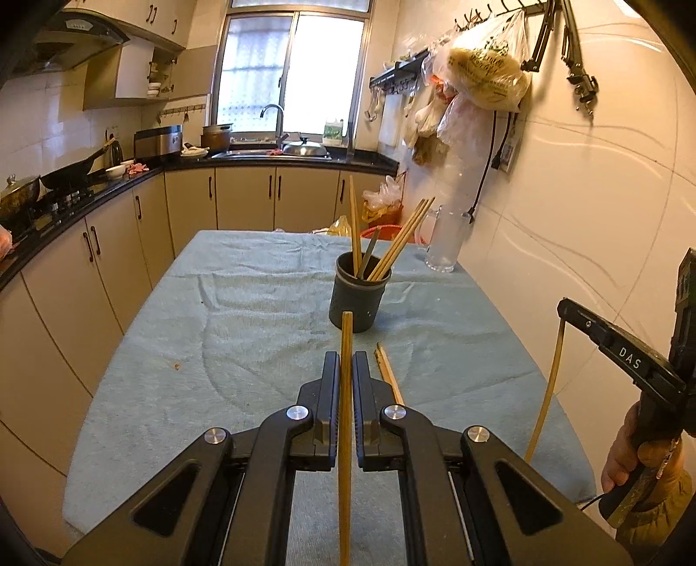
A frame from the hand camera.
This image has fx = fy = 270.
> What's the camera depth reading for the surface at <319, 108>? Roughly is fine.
1.73 m.
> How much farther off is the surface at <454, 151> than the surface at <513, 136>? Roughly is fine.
0.14 m.
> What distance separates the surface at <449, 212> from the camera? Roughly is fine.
0.58 m.
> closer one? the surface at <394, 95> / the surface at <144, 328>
The surface at <144, 328>.
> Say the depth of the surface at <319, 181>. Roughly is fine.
1.46 m.
